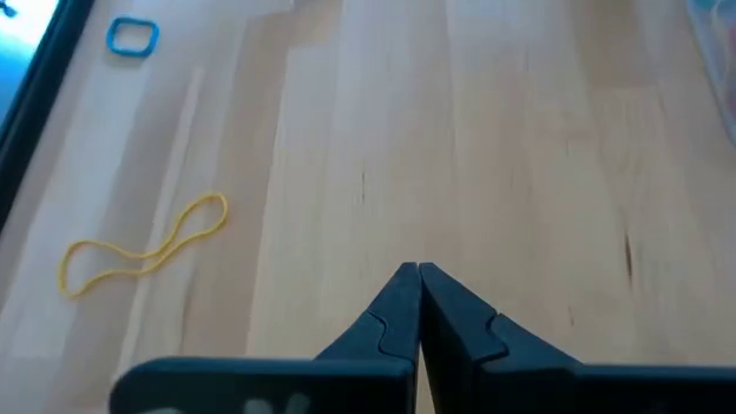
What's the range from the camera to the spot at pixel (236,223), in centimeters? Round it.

Around 28 centimeters

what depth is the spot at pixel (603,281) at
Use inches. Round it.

Around 9 inches

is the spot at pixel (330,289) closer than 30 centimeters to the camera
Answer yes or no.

Yes

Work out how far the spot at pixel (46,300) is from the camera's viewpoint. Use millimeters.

Around 287 millimeters

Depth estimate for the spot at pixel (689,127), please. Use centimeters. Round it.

Around 25 centimeters

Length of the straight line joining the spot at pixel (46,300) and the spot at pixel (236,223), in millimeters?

Around 158 millimeters

